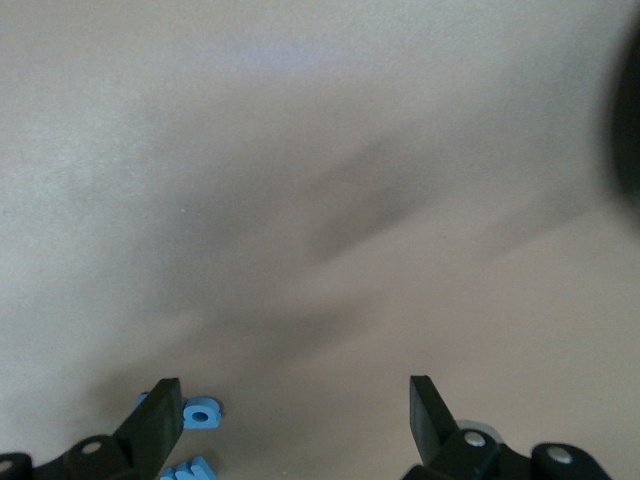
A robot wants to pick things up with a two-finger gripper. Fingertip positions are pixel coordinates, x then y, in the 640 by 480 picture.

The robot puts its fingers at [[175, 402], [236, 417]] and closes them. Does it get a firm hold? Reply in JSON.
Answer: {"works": true}

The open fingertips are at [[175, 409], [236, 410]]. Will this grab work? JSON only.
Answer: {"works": true}

